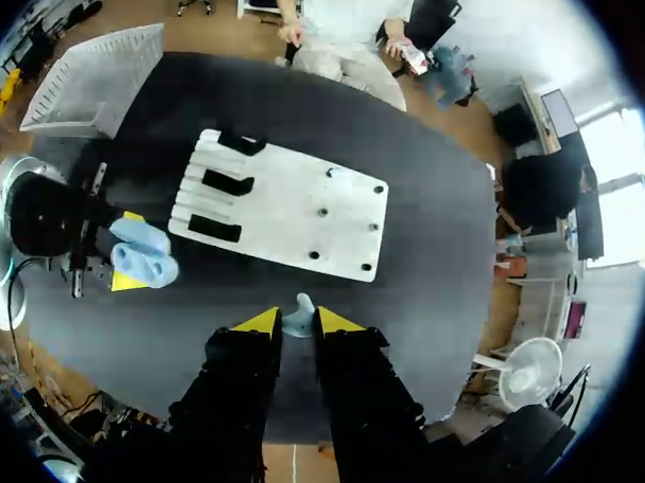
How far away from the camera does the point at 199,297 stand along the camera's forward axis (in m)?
0.260

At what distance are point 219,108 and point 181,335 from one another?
34.7 centimetres

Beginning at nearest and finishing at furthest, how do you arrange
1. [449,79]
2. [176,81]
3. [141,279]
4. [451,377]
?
[141,279], [176,81], [451,377], [449,79]

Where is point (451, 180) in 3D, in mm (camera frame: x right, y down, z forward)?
(277, -125, 410)

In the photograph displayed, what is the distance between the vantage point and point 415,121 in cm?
39.6

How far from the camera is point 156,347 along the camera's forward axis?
0.232m

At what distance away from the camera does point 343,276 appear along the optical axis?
31.9cm

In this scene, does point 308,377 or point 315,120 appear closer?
point 308,377

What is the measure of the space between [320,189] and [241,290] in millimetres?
178

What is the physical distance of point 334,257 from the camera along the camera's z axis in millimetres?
312

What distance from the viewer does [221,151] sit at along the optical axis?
0.894ft

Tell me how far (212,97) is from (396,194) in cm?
34.7

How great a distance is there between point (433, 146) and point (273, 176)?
13.43 inches

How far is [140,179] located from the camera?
239 millimetres

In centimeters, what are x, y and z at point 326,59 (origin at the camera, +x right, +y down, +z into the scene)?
(2.8, -65.2, 61.4)

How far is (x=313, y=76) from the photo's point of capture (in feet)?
1.102

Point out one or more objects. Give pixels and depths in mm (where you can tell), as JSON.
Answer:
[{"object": "small pale blue earbud", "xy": [300, 307]}, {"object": "case", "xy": [144, 255], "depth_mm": 116}, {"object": "board", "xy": [296, 212], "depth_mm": 300}]

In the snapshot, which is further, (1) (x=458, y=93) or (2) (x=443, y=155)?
(1) (x=458, y=93)
